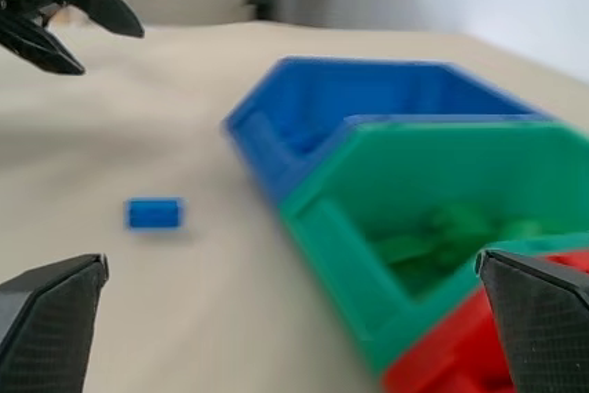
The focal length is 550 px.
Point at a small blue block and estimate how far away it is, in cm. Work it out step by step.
Position in the image: (144, 213)
Opposite edges: (126, 213), (181, 213)
Size in pixels = 181 - 126 = 55 px
Real size ~ 3.1 cm
Depth = focal length * real size / size in pixels = 550 * 3.1 / 55 = 31.0 cm
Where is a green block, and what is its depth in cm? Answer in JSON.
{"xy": [385, 277], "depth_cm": 22.9}
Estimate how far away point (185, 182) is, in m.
0.368
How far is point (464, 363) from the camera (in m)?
0.195
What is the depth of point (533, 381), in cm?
8.5
